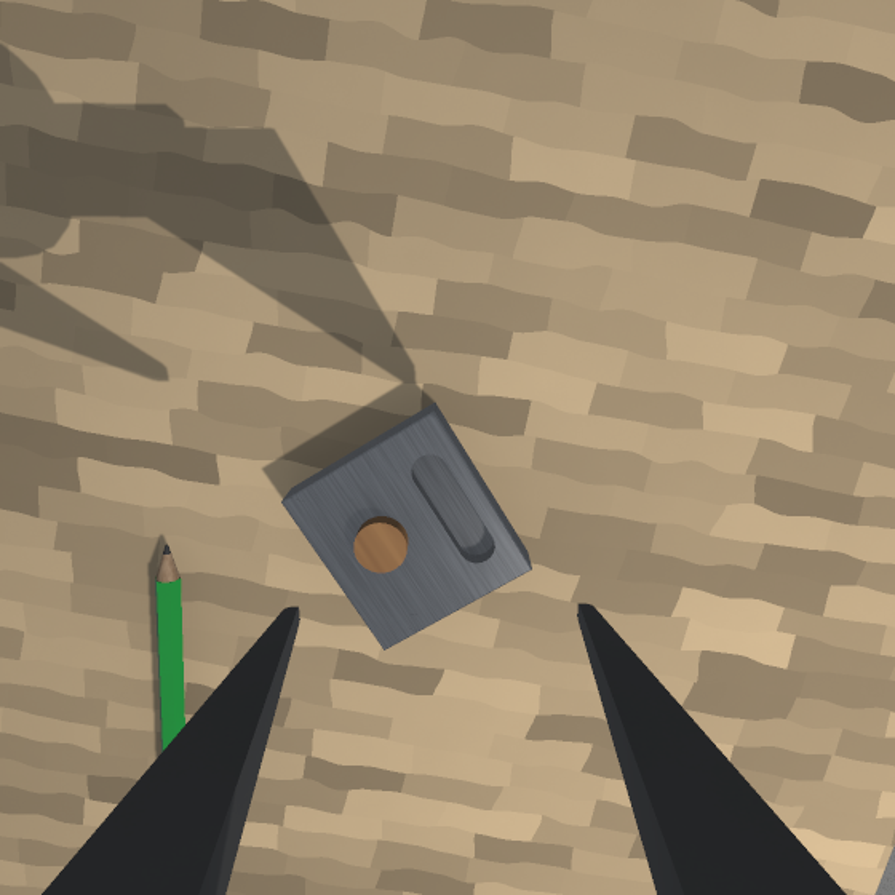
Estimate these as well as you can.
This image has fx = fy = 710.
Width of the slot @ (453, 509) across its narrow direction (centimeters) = 1.3
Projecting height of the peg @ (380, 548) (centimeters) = 0.7
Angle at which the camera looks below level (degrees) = 76
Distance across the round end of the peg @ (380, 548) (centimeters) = 1.8
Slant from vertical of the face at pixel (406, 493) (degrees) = 89
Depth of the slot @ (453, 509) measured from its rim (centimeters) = 0.7
